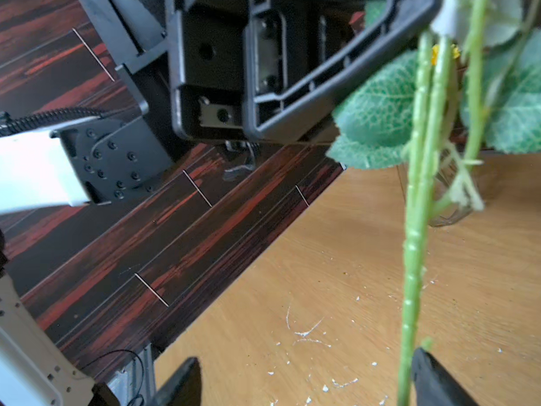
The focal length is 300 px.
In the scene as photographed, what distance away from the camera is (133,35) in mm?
196

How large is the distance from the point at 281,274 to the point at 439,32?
0.580m

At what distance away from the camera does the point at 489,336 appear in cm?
29.5

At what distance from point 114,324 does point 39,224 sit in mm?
253

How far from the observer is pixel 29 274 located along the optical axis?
2.151 ft

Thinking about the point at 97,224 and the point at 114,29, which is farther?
the point at 97,224

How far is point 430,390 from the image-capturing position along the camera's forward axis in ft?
0.265

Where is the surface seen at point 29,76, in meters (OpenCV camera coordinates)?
(-0.456, -0.225, 0.619)

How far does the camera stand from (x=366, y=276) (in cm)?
47.5

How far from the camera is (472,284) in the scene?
1.150 ft

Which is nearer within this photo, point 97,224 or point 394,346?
point 394,346

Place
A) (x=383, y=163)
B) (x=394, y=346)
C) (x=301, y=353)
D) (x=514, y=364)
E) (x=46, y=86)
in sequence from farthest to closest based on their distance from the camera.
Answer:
1. (x=46, y=86)
2. (x=301, y=353)
3. (x=394, y=346)
4. (x=514, y=364)
5. (x=383, y=163)

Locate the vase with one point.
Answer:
(451, 213)

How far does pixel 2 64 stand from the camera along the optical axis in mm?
604

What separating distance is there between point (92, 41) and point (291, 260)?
0.593 meters

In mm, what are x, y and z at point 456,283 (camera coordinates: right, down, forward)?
(243, 98, 364)

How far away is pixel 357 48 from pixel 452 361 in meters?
0.334

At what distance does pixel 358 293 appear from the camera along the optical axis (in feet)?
1.504
